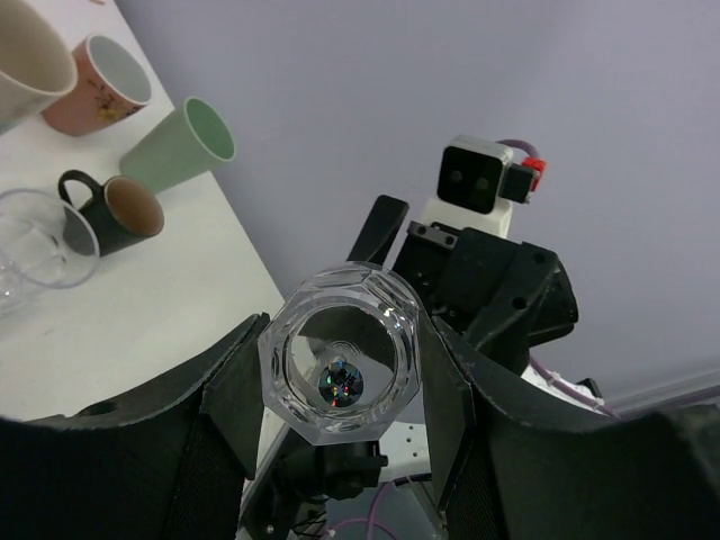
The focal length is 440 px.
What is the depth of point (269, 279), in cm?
77.1
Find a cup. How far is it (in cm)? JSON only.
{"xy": [191, 141], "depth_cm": 50.8}
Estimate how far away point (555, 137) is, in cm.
67.0
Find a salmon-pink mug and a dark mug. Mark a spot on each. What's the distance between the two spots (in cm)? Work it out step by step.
Salmon-pink mug: at (114, 89), depth ≈ 45.0 cm
Dark mug: at (114, 219), depth ≈ 41.3 cm
Offset in the image plane ≈ 14.2 cm
Depth offset = 45.0 - 41.3 = 3.7 cm
Straight-line distance = √(offset in the image plane² + depth offset²) = √(14.2² + 3.7²) = 14.7 cm
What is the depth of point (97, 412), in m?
0.073
